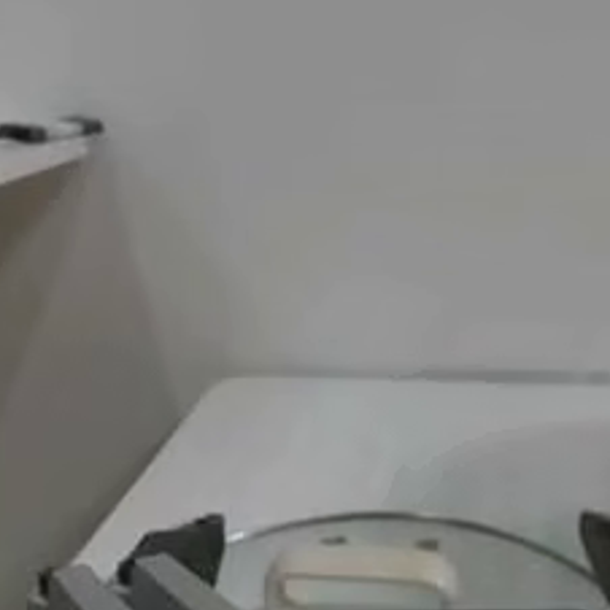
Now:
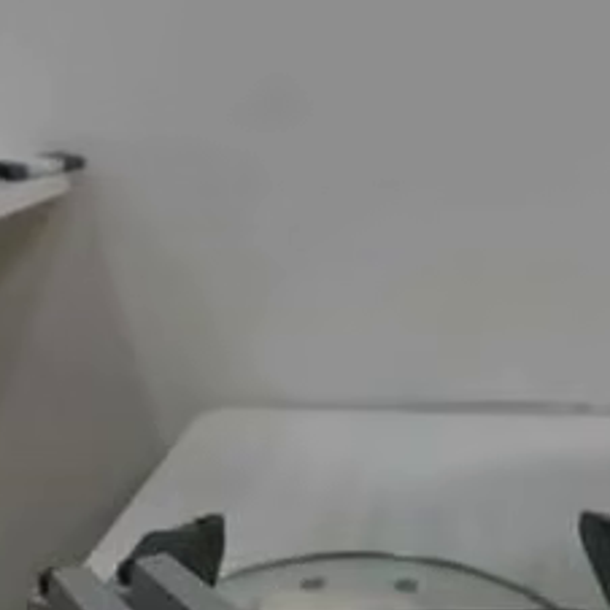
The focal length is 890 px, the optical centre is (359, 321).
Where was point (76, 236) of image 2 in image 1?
[94, 201]
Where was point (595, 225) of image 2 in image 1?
out of view
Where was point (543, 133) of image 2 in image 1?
[567, 96]
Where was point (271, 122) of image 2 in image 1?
[290, 85]
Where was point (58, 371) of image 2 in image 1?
[75, 338]
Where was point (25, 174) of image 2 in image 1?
[43, 136]
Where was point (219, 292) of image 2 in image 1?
[237, 259]
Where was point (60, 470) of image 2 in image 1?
[77, 438]
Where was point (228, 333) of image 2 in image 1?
[245, 300]
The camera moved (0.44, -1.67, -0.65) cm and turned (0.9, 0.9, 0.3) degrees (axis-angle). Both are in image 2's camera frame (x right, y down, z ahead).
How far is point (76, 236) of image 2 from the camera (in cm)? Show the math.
In image 1: (94, 201)
Lens distortion: small
With the camera's turn undone = (94, 201) rotated by (-0.9, -0.9, -0.3) degrees = (79, 216)
Parallax in y = 216 - 236 = -20 px
Pixels from centre = 216 - 321 = -105 px
Depth = (focal length × move down - pixels from centre × move ahead) / parallax = (890 × (-1.67) - (-105) × (-0.65)) / (-20) = (-1486.3 - 68.25) / (-20) = -1554.55 / (-20) = 77.7 cm
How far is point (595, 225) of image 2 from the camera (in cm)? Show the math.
In image 1: out of view, so can't triangulate
Depth ≈ 69.7 cm
